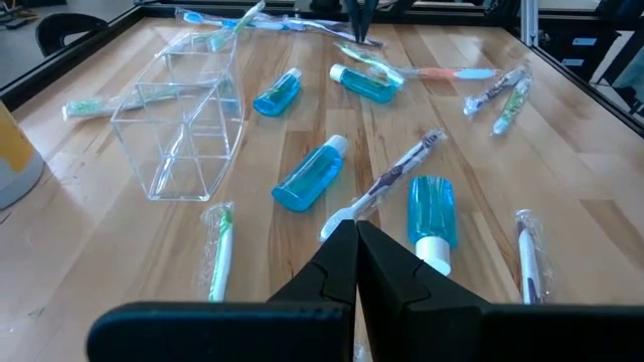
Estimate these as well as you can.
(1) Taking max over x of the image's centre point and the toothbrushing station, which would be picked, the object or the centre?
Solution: the centre
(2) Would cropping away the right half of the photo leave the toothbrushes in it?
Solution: yes
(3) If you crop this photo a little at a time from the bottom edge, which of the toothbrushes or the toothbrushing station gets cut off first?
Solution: the toothbrushes
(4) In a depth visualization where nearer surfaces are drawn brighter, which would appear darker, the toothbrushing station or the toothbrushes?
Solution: the toothbrushing station
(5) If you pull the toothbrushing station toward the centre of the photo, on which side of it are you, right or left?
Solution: right
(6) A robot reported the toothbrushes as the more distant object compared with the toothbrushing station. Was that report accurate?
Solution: no
